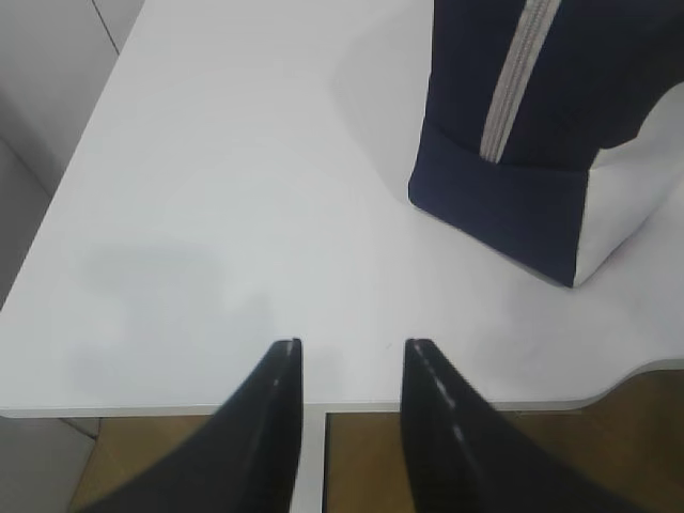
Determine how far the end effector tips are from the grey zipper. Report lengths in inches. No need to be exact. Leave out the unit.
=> 7
